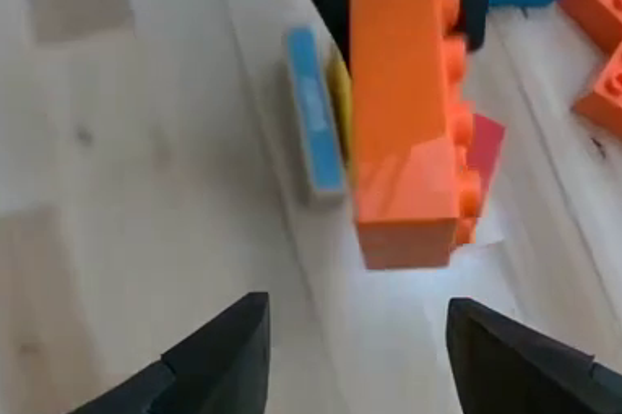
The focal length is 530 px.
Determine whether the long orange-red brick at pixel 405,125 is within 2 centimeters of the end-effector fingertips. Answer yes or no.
No.
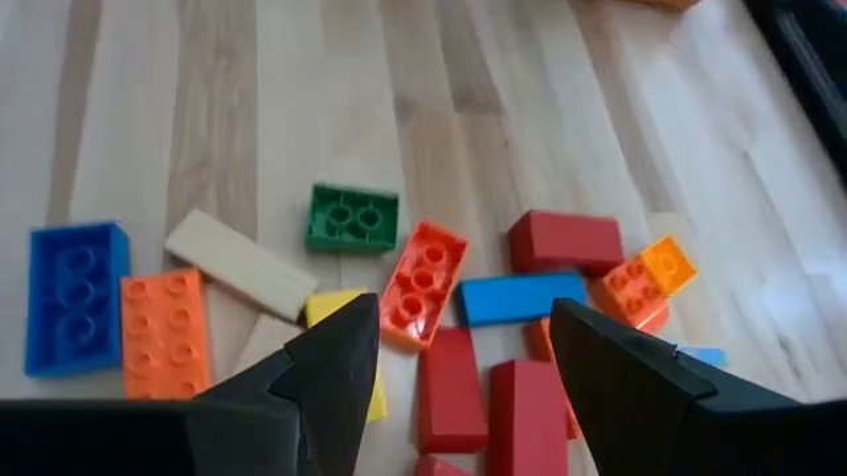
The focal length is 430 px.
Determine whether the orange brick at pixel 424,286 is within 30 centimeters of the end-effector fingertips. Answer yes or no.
Yes.
